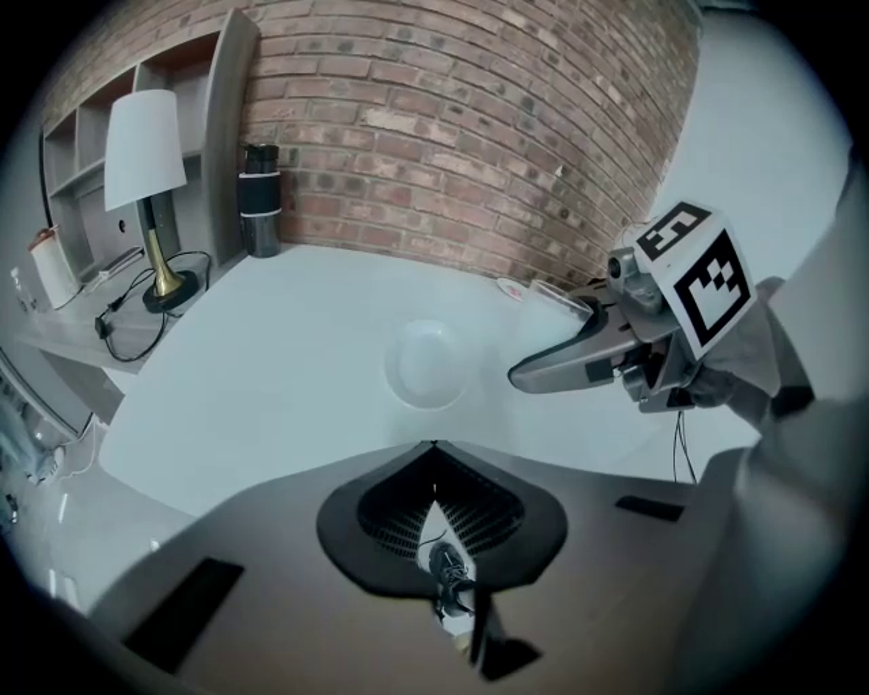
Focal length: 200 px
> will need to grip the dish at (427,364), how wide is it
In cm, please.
around 11.6 cm
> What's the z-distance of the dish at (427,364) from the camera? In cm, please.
around 28.3 cm
